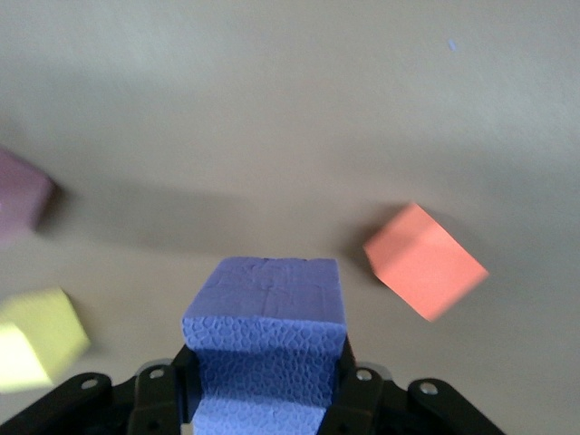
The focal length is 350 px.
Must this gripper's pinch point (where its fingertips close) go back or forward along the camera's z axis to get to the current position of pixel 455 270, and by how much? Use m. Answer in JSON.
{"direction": "forward", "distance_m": 0.106}

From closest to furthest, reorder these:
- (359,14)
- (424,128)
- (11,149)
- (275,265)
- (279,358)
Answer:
(279,358) < (275,265) < (359,14) < (424,128) < (11,149)

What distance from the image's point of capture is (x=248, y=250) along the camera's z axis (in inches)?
13.31

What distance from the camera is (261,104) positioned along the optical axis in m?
0.29

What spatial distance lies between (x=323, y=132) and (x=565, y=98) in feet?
0.64

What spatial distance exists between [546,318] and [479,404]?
12.3 centimetres

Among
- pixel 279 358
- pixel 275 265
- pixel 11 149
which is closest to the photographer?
pixel 279 358

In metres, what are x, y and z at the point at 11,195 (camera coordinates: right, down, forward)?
(-0.230, -0.021, 0.285)

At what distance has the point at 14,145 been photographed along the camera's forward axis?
1.029 ft

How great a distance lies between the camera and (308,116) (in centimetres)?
29.4

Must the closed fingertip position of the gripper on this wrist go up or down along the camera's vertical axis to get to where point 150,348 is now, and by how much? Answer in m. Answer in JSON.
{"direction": "down", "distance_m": 0.077}

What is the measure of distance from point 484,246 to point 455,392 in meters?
0.26

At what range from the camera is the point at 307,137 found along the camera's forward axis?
30.0 centimetres

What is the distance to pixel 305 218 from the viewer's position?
1.066 feet

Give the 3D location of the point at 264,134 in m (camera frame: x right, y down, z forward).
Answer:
(-0.025, -0.074, 0.301)

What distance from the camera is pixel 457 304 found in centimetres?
34.8

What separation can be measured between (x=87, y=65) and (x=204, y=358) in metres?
0.28

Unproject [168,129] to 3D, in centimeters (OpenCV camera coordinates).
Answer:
(-10.8, -8.0, 30.3)

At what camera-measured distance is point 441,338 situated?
1.187ft

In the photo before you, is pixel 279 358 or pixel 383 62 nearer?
pixel 279 358

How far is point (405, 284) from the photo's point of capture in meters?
0.28

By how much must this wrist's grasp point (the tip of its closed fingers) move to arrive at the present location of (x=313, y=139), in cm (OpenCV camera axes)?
(2.8, -13.3, 13.6)

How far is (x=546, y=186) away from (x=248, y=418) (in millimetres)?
312

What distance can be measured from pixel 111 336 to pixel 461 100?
415 mm

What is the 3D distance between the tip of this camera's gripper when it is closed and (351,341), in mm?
225

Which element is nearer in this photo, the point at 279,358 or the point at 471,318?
the point at 279,358
